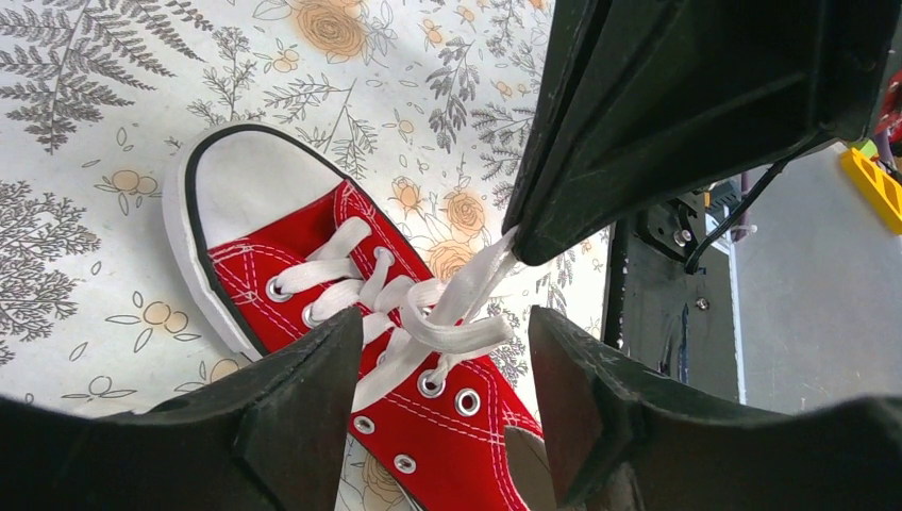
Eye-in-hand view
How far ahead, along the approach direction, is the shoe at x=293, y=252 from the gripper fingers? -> 3.1 cm
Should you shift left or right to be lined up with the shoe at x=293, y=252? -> left
